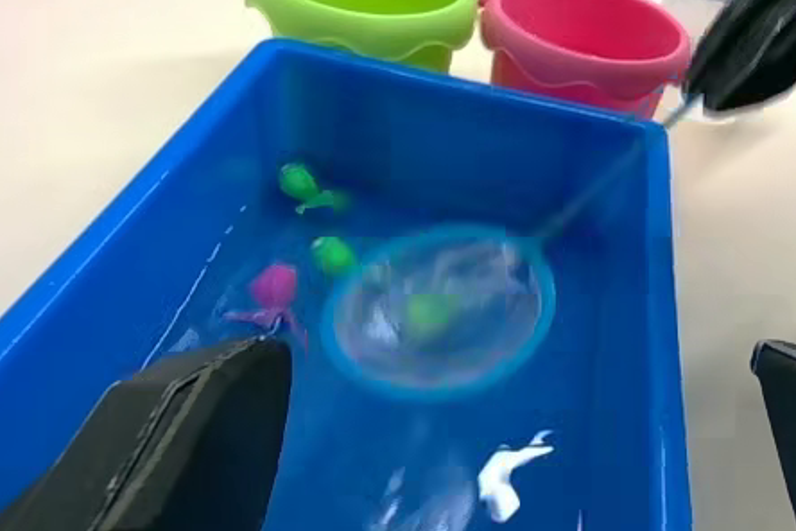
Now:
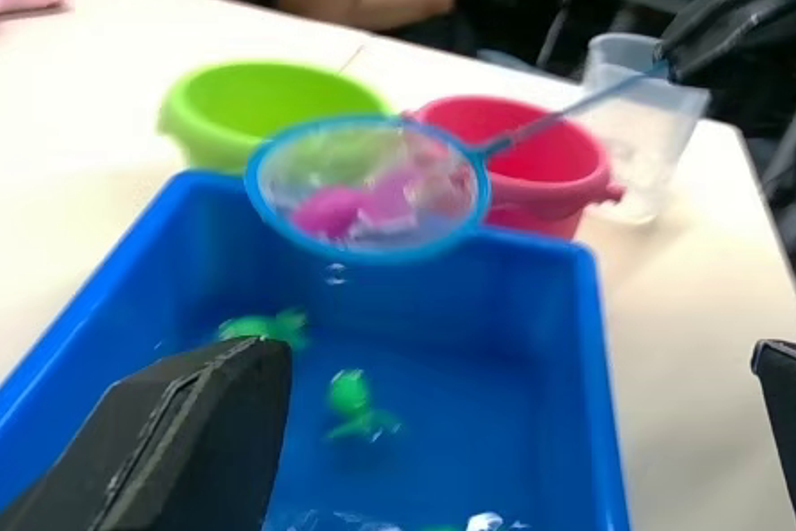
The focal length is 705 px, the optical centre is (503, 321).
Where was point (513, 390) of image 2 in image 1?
[579, 270]
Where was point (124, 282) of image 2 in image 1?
[209, 136]
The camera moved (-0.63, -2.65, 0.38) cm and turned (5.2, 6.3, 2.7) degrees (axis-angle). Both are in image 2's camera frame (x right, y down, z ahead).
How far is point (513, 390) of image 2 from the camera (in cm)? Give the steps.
Match in image 1: (579, 270)
Lens distortion: small
Corrected for the turn = (579, 270) rotated by (-5.2, -6.3, -2.7) degrees = (500, 333)
Shift in y = 333 − 390 = -57 px
Pixels from centre = 333 − 321 = 12 px
Depth = (focal length × move down − pixels from centre × move ahead) ÷ shift = (705 × (-2.65) − 12 × 0.38) ÷ (-57) = (-1868.25 − 4.56) ÷ (-57) = -1872.81 ÷ (-57) = 32.9 cm
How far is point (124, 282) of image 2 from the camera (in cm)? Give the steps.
Match in image 1: (209, 136)
Lens distortion: small
Corrected for the turn = (209, 136) rotated by (-5.2, -6.3, -2.7) degrees = (113, 211)
Shift in y = 211 − 282 = -71 px
Pixels from centre = 211 − 321 = -110 px
Depth = (focal length × move down − pixels from centre × move ahead) ÷ shift = (705 × (-2.65) − (-110) × 0.38) ÷ (-71) = (-1868.25 − (-41.8)) ÷ (-71) = -1826.45 ÷ (-71) = 25.7 cm
